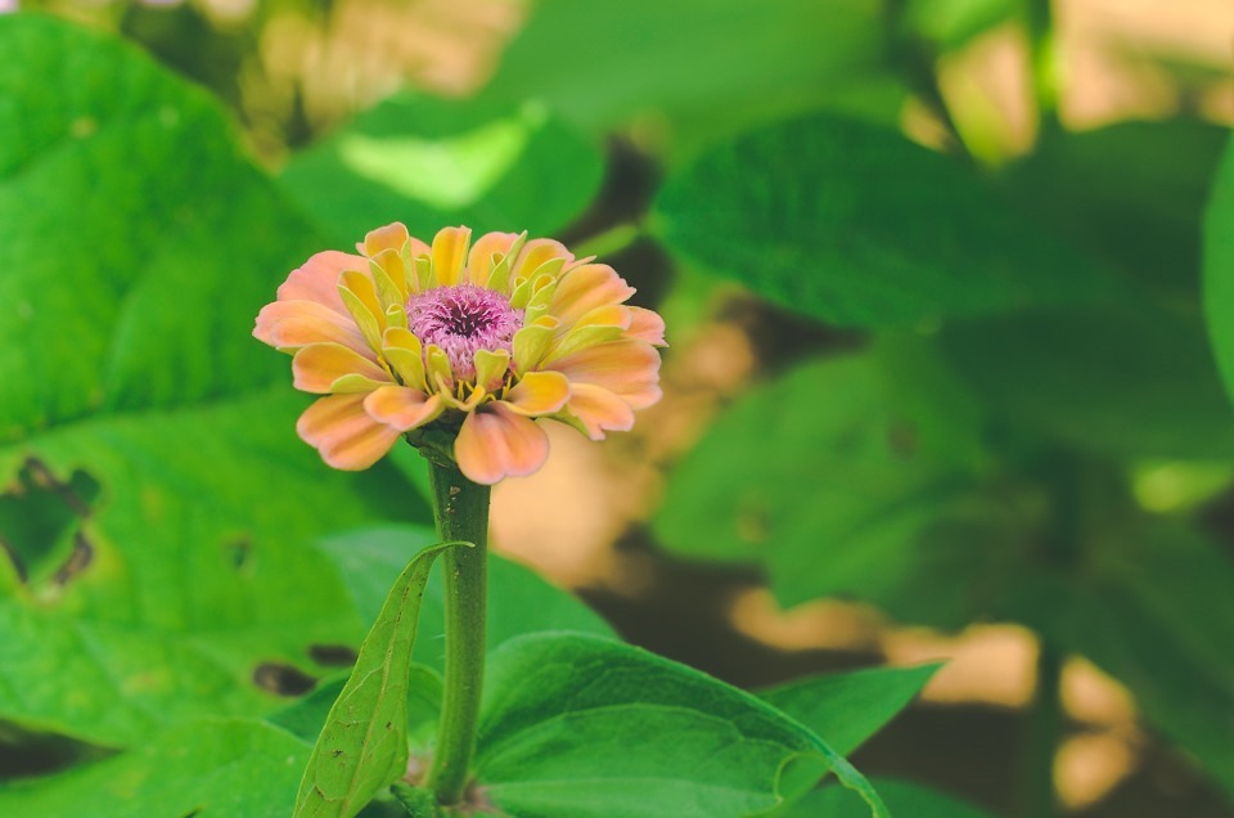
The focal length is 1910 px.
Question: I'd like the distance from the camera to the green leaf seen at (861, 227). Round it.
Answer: 40 centimeters

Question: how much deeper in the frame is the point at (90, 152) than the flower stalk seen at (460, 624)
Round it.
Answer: 12 centimeters

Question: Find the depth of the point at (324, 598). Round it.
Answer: 38 centimeters

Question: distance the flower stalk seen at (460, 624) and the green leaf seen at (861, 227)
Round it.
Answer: 18 centimeters

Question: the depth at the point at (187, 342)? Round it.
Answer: 39 centimeters

